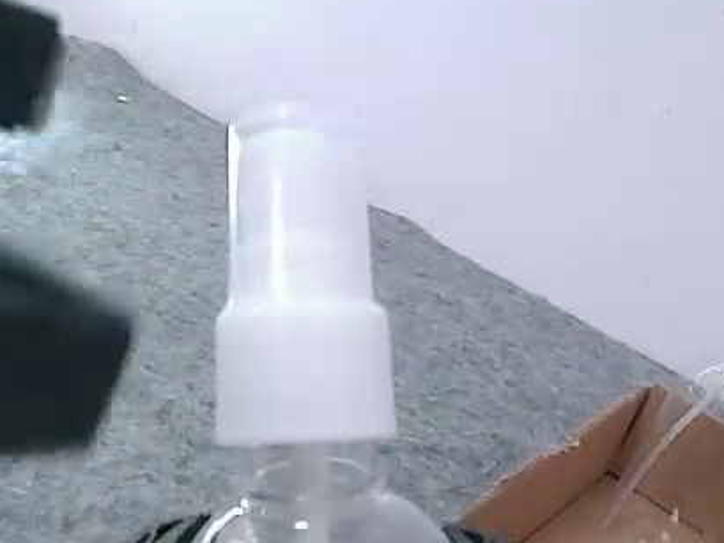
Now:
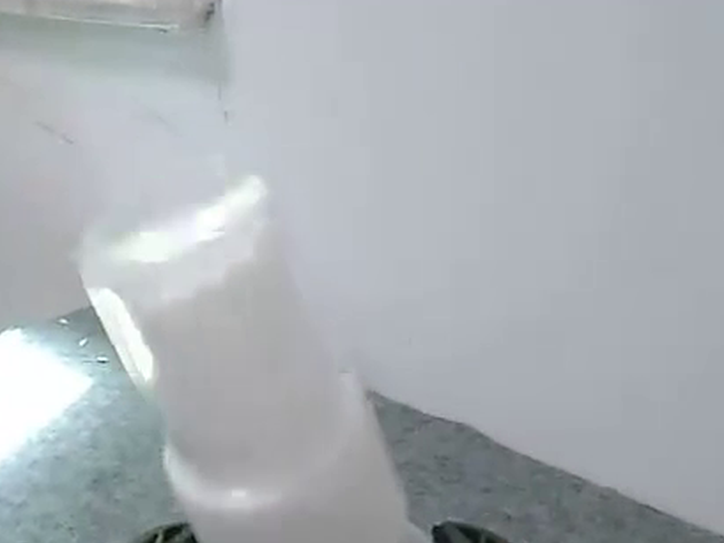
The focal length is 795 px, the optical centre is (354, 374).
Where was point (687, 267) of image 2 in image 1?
[673, 63]
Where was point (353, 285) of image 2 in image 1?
[316, 50]
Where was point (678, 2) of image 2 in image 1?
out of view
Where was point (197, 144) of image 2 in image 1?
out of view
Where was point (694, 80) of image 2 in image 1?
out of view
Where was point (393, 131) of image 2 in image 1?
out of view
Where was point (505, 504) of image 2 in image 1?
[438, 290]
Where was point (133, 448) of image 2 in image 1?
[54, 168]
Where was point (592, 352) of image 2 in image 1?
[554, 150]
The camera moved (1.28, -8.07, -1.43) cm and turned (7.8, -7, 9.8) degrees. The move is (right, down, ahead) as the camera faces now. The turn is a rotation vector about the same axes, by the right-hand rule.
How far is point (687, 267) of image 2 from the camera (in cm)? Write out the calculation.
In image 1: (673, 63)
Lens distortion: small
Corrected for the turn = (673, 63) rotated by (-7.8, 7, -9.8) degrees = (723, 112)
Disparity in y = 112 - 267 = -155 px
Pixels from centre = 112 - 374 = -262 px
Depth = (focal length * move down - pixels from centre * move ahead) / disparity = (795 * (-8.07) - (-262) * (-1.43)) / (-155) = (-6415.65 - 374.66) / (-155) = -6790.31 / (-155) = 43.8 cm
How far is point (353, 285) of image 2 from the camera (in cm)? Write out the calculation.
In image 1: (316, 50)
Lens distortion: small
Corrected for the turn = (316, 50) rotated by (-7.8, 7, -9.8) degrees = (369, 173)
Disparity in y = 173 - 285 = -112 px
Pixels from centre = 173 - 374 = -201 px
Depth = (focal length * move down - pixels from centre * move ahead) / disparity = (795 * (-8.07) - (-201) * (-1.43)) / (-112) = (-6415.65 - 287.43) / (-112) = -6703.08 / (-112) = 59.8 cm
